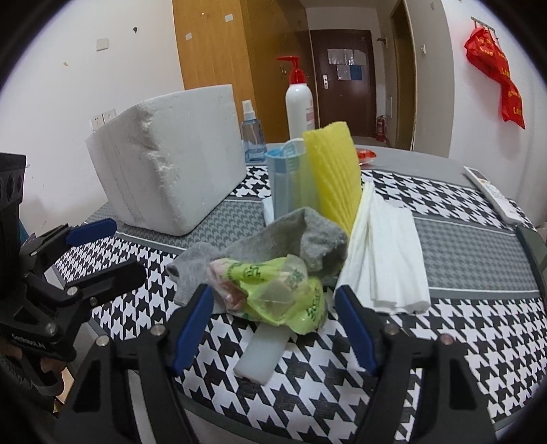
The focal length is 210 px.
point (204, 212) distance to camera	257 mm
point (138, 126) z-depth	149 mm
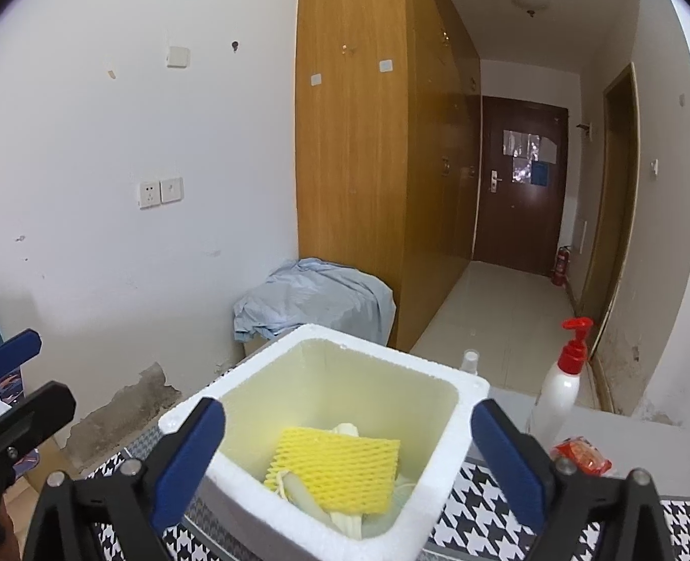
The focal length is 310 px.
point (550, 322) distance to camera	2140 mm
point (589, 150) z-depth	2158 mm
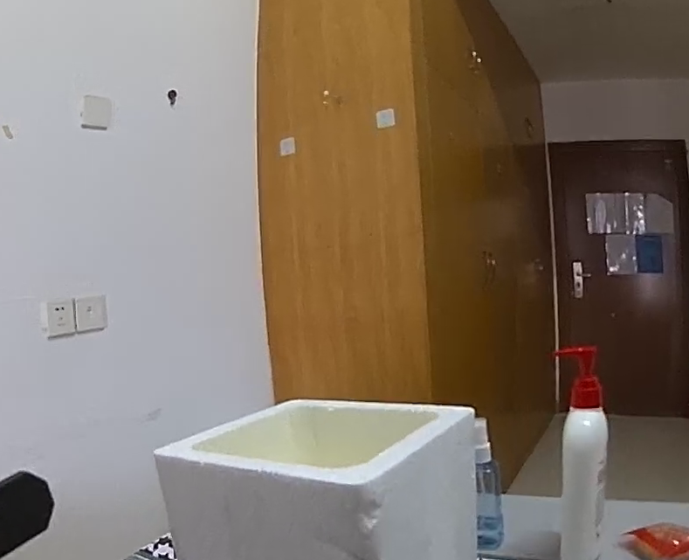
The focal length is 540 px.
point (24, 355) distance to camera	1064 mm
point (506, 129) z-depth	2666 mm
